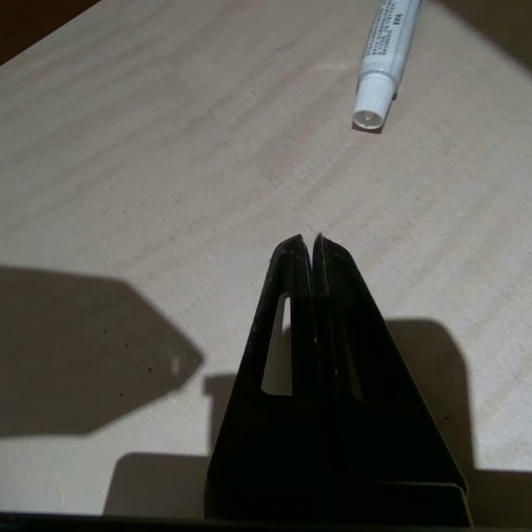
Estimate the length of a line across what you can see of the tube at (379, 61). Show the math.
True span ≈ 1.2 cm
Endpoints: (362, 57), (404, 68)
Span in the image = sqrt((404 - 362)^2 + (68 - 57)^2) = 43 px
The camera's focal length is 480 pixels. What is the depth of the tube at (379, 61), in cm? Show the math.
Distance = focal length * true span / span in the image = 480 * 1.2 / 43 = 13.4 cm
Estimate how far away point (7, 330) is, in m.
0.134
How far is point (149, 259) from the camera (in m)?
0.133
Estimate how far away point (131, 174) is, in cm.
14.4
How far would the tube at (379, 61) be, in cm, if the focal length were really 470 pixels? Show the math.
Distance = focal length * true span / span in the image = 470 * 1.2 / 43 = 13.1 cm
